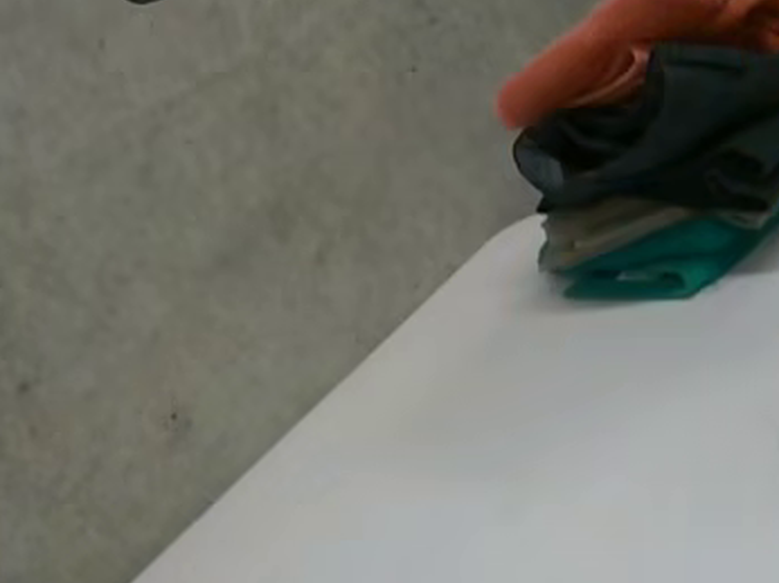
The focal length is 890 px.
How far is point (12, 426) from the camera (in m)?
0.64
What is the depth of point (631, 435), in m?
0.49
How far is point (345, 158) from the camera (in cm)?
89.8
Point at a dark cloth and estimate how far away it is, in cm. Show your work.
Location: (721, 118)
Edges: (697, 45), (702, 207)
Apparent span = sqrt((702 - 697)^2 + (207 - 45)^2) = 162 px
True span ≈ 10.7 cm
Depth = focal length * true span / apparent span = 890 * 10.7 / 162 = 58.8 cm
